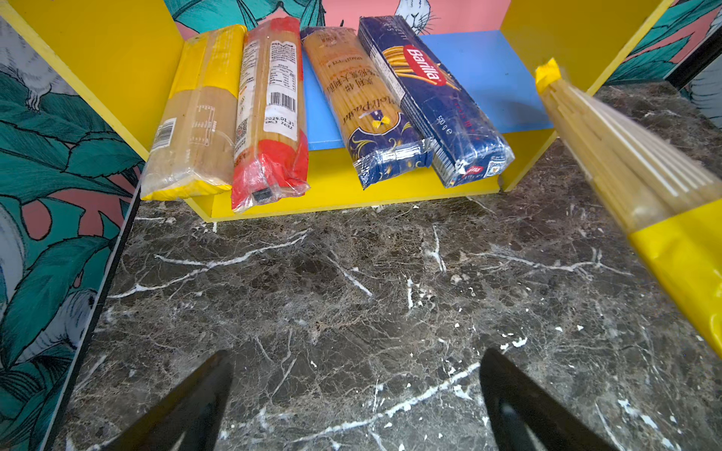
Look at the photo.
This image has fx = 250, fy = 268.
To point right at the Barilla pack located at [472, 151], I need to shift 11.4 cm right and 3.4 cm up.
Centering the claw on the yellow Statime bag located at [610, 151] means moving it 19.9 cm right and 4.4 cm up.
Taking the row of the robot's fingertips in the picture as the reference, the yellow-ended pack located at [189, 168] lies above it.
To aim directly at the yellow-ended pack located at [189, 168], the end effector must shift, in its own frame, up.
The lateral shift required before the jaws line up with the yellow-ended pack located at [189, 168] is 14.8 cm left.
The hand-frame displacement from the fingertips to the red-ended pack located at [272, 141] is 7.5 cm left, 4.0 cm up and 18.5 cm forward.
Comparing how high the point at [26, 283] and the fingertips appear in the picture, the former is higher.
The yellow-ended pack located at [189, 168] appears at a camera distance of 23.2 cm.
